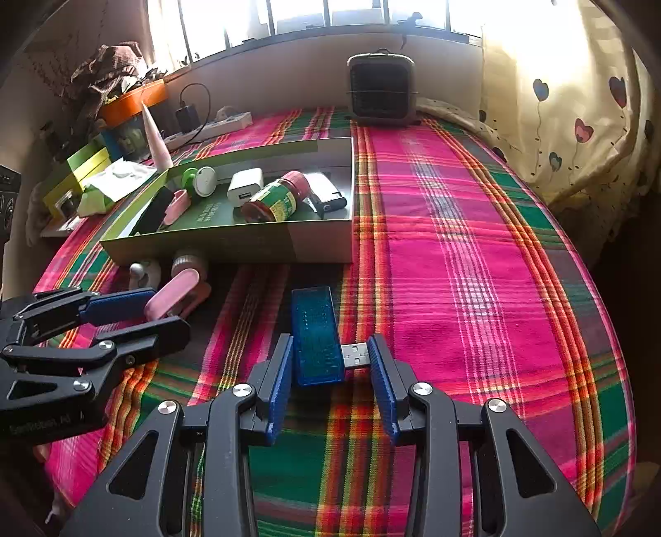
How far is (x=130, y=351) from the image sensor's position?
3.23 inches

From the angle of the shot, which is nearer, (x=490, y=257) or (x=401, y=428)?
(x=401, y=428)

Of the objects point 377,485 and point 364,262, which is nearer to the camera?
point 377,485

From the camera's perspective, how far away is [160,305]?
13.3 centimetres

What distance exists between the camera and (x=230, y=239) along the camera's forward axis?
159mm

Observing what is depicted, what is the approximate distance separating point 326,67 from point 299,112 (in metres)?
0.140

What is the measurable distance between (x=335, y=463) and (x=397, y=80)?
457 mm

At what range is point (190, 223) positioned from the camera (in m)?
0.222

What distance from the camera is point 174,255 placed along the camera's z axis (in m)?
0.161

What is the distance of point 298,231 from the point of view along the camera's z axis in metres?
0.150

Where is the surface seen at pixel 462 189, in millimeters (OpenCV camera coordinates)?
(135, -88, 220)

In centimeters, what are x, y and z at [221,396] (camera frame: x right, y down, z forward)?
(-3.6, 4.0, 7.3)

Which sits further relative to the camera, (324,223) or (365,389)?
(324,223)

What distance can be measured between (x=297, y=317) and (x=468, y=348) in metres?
0.093

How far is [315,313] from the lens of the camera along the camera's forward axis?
12.8 cm

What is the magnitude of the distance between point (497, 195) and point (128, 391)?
14.08 inches

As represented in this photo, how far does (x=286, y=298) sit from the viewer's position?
15.4 cm

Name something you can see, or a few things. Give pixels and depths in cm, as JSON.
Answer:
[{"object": "pink cone tube", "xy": [157, 141], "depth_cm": 31.4}, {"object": "pink case", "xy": [172, 293], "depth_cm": 13.8}, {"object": "blue USB card reader", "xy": [316, 337], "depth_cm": 11.8}, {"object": "power strip", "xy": [208, 130], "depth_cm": 44.7}, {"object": "small grey heater", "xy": [380, 91], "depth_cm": 32.0}, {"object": "green box", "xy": [231, 244], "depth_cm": 16.1}]
